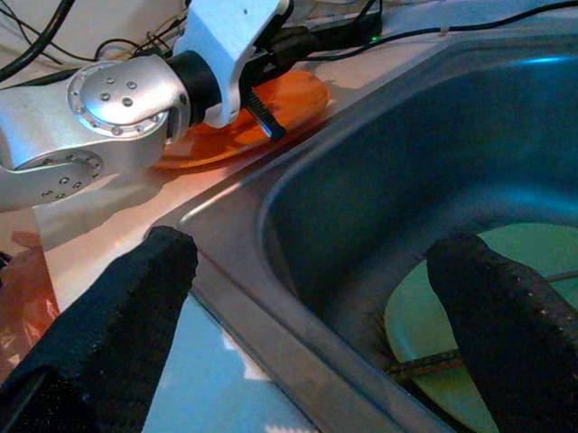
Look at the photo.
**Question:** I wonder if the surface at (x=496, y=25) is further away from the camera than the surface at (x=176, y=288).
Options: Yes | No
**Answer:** Yes

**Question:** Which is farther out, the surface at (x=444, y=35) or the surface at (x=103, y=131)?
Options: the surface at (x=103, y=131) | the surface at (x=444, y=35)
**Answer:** the surface at (x=444, y=35)

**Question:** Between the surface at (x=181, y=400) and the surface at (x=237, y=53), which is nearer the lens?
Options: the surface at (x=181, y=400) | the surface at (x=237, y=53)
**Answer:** the surface at (x=181, y=400)

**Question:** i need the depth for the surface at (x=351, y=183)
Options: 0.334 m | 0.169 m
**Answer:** 0.334 m

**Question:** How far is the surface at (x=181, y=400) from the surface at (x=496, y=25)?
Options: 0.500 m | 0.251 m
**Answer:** 0.500 m

